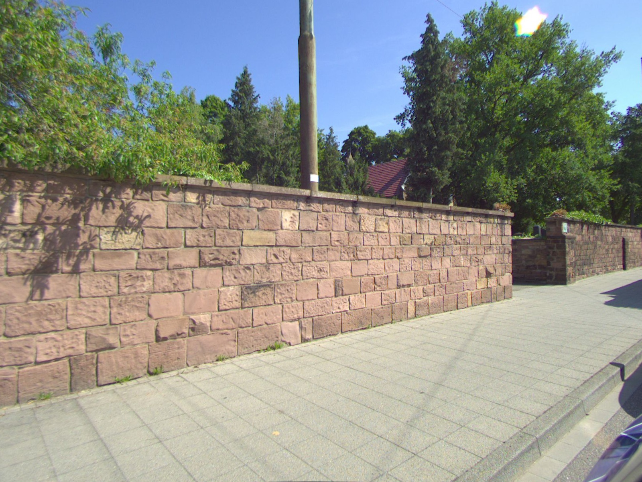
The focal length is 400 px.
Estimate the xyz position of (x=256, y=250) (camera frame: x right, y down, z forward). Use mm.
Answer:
(-771, 109, 4753)

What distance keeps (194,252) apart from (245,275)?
68 cm

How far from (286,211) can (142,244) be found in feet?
5.94

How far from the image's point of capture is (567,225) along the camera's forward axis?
12.8m

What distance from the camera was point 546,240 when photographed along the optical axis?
13.5m

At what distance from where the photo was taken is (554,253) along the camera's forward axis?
511 inches

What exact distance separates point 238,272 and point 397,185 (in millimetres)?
45067

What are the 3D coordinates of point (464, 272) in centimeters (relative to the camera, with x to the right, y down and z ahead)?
(283, 60, 795)

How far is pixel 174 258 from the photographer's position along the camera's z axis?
410 cm

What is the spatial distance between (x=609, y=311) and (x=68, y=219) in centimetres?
902

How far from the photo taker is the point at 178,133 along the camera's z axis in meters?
5.65

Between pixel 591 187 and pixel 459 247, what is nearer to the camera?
pixel 459 247

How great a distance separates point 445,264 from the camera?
7533mm

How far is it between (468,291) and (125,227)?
6.52 metres

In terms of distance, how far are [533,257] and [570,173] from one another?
17.4 meters

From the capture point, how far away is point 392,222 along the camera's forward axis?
6.51 meters

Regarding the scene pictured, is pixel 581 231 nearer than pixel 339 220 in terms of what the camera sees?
No

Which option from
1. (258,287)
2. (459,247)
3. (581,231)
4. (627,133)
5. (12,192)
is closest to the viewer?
(12,192)

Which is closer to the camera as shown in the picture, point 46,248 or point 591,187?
point 46,248

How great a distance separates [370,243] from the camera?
6125mm

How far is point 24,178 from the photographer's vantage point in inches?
129

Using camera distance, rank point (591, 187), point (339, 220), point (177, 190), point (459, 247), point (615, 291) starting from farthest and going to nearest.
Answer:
1. point (591, 187)
2. point (615, 291)
3. point (459, 247)
4. point (339, 220)
5. point (177, 190)

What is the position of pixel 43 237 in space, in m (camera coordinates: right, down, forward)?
(-2.37, -0.03, 3.35)
